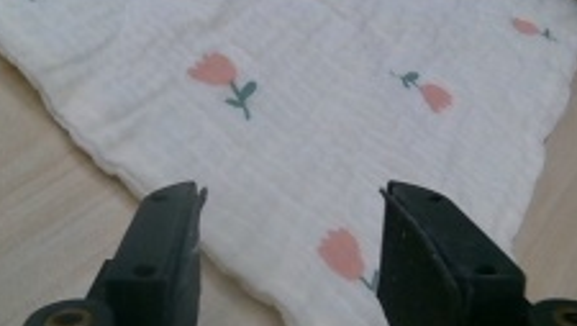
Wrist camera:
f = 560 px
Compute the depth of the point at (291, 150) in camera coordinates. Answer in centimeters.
I'd estimate 18.4 centimeters.
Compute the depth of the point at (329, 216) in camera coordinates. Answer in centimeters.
I'd estimate 17.2 centimeters.
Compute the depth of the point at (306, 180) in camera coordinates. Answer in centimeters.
I'd estimate 17.8 centimeters.
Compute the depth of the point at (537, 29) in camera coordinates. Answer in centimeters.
I'd estimate 29.5 centimeters.
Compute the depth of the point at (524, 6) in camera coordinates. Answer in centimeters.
I'd estimate 30.9 centimeters.
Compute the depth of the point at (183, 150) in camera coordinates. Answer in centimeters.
I'd estimate 16.9 centimeters.
